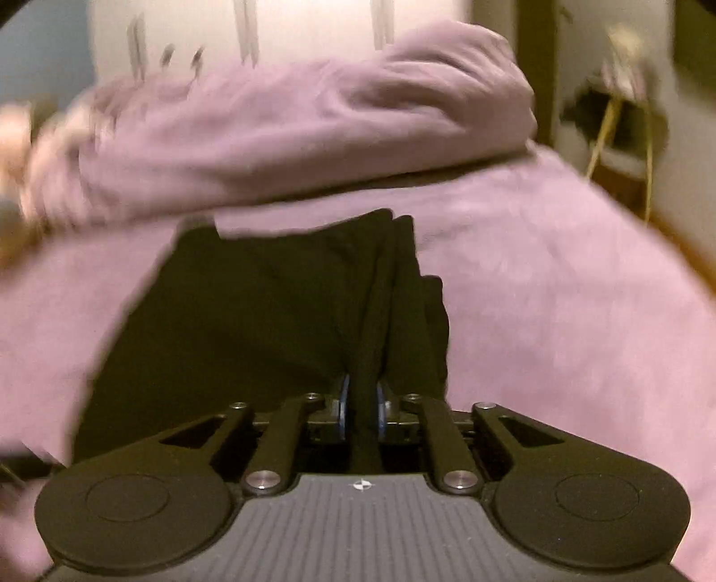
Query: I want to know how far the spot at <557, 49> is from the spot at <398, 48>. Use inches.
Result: 108.5 inches
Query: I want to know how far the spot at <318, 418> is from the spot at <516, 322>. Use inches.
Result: 7.0 inches
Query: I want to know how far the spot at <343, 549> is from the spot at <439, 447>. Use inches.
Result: 1.4 inches
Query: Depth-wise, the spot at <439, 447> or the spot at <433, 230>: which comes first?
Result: the spot at <439, 447>
